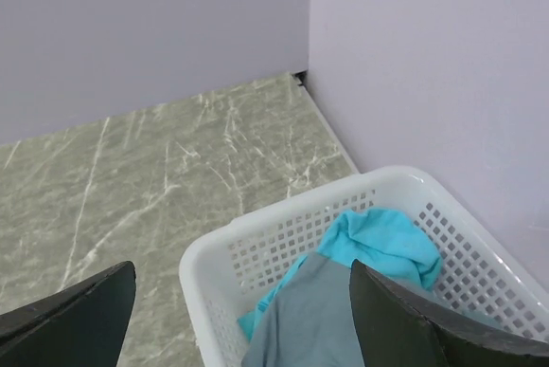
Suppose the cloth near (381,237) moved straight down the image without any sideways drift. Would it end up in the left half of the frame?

No

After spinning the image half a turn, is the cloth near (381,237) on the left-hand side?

Yes

